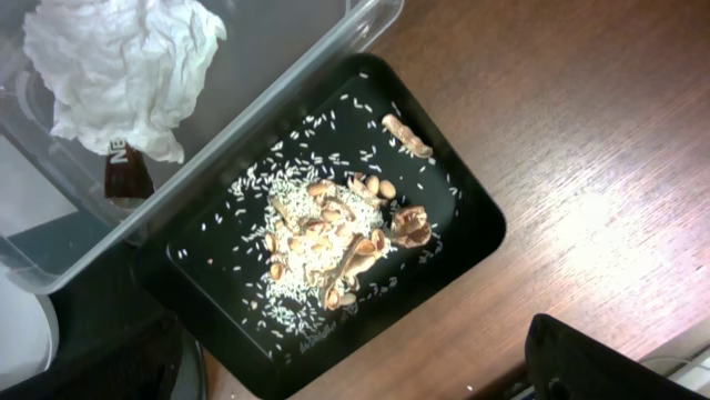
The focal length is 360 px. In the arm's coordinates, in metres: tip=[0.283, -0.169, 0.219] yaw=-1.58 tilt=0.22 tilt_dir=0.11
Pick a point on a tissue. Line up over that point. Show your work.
Tissue: pixel (119, 53)
Where the gripper would land: (360, 185)
Offset right in the image: about -0.162 m
Offset up in the image: about 0.099 m
Image right, in the arm's axes = (cos(yaw), sin(yaw)) = (cos(-1.58), sin(-1.58)) = (-0.009, -1.000)
Image up, in the arm's axes = (-sin(yaw), cos(yaw)) = (1.000, -0.009)
Move = offset right * image right + offset up * image up = -0.162 * (-0.009, -1.000) + 0.099 * (1.000, -0.009) = (0.100, 0.161) m
Target = tip + move = (0.283, -0.169) + (0.100, 0.161) = (0.383, -0.008) m
Distance to move = sqrt(0.100^2 + 0.161^2) = 0.190 m
Lined up before moving (within 0.02 m)? 0.190 >= 0.02, so no
